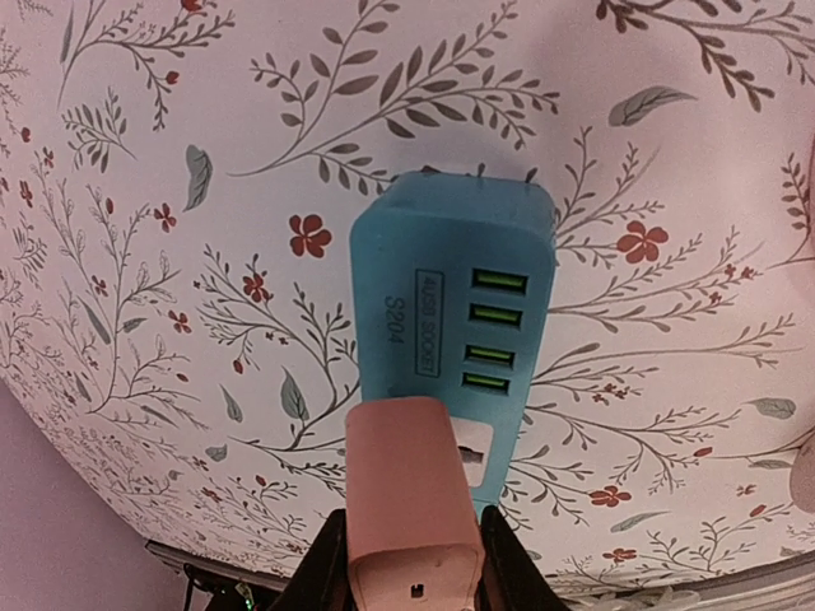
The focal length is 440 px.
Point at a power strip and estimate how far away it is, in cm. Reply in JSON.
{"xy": [453, 251], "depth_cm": 9.5}
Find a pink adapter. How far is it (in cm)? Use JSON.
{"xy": [414, 535], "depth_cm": 7.2}
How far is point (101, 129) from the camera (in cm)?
14.2
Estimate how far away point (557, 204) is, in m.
0.114
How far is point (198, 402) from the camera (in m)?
0.220
